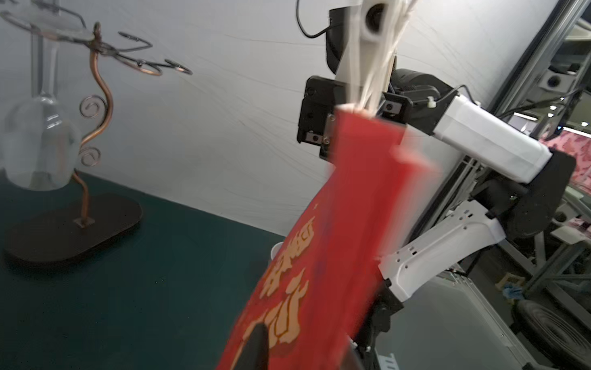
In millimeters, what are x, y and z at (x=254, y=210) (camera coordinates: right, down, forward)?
(-115, 65, 754)

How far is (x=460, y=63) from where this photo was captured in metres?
0.63

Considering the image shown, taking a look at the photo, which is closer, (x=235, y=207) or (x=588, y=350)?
(x=235, y=207)

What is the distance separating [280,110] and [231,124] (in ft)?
0.40

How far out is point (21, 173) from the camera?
0.32 meters

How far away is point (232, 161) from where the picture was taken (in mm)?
697

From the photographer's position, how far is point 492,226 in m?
0.43

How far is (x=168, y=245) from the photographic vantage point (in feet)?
1.82

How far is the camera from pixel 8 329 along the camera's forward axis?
339mm

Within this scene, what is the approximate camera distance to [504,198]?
42.8 centimetres

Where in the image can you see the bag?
[332, 266]

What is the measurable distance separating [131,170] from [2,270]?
337 mm

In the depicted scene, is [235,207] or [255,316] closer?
[255,316]

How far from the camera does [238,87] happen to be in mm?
630

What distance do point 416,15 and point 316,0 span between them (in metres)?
0.22

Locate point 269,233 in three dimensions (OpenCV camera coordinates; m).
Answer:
(-0.069, 0.120, 0.721)

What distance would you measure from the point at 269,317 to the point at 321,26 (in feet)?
1.98
